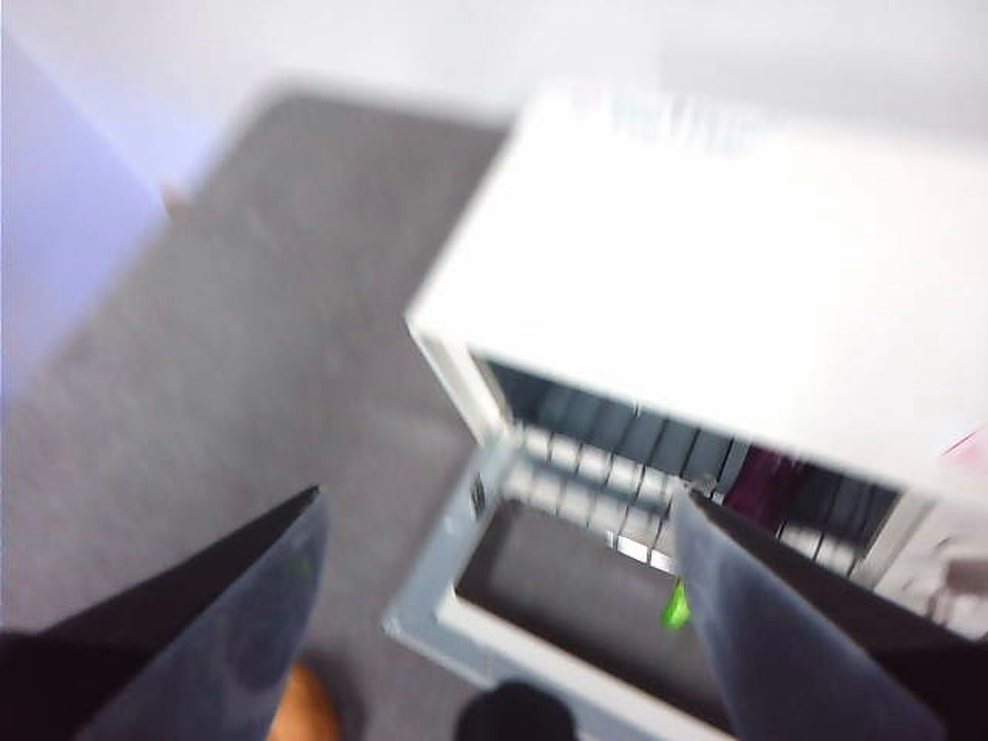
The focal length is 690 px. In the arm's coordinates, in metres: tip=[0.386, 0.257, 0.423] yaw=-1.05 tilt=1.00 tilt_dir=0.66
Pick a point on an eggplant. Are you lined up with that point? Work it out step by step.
Eggplant: at (768, 483)
Spot straight below the gripper: below the image
Offset right in the image ≈ 0.105 m
Offset up in the image ≈ 0.128 m
Image right, in the arm's axes = (cos(yaw), sin(yaw)) = (cos(-1.05), sin(-1.05)) = (0.498, -0.867)
Image up, in the arm's axes = (-sin(yaw), cos(yaw)) = (0.867, 0.498)
Move = offset right × image right + offset up × image up = 0.105 × (0.498, -0.867) + 0.128 × (0.867, 0.498) = (0.163, -0.027) m
Target = tip + move = (0.386, 0.257) + (0.163, -0.027) = (0.549, 0.230) m
Distance to move = √(0.163² + (-0.027)²) = 0.165 m
Lined up (within 0.02 m)? 0.165 ≥ 0.02, so no
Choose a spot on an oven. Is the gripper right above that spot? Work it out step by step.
Oven: at (726, 278)
Spot straight below the gripper: below the image
Offset right in the image ≈ 0.086 m
Offset up in the image ≈ 0.204 m
Image right, in the arm's axes = (cos(yaw), sin(yaw)) = (cos(-1.05), sin(-1.05)) = (0.498, -0.867)
Image up, in the arm's axes = (-sin(yaw), cos(yaw)) = (0.867, 0.498)
Move = offset right × image right + offset up × image up = 0.086 × (0.498, -0.867) + 0.204 × (0.867, 0.498) = (0.220, 0.027) m
Target = tip + move = (0.386, 0.257) + (0.220, 0.027) = (0.606, 0.284) m
Distance to move = √(0.220² + 0.027²) = 0.222 m
Lined up (within 0.02 m)? 0.222 ≥ 0.02, so no
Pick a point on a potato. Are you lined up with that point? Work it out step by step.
Potato: at (301, 709)
Spot straight below the gripper: below the image
Offset right in the image ≈ -0.209 m
Offset up in the image ≈ 0.028 m
Image right, in the arm's axes = (cos(yaw), sin(yaw)) = (cos(-1.05), sin(-1.05)) = (0.498, -0.867)
Image up, in the arm's axes = (-sin(yaw), cos(yaw)) = (0.867, 0.498)
Move = offset right × image right + offset up × image up = -0.209 × (0.498, -0.867) + 0.028 × (0.867, 0.498) = (-0.080, 0.195) m
Target = tip + move = (0.386, 0.257) + (-0.080, 0.195) = (0.306, 0.452) m
Distance to move = √((-0.080)² + 0.195²) = 0.211 m
Lined up (within 0.02 m)? 0.211 ≥ 0.02, so no
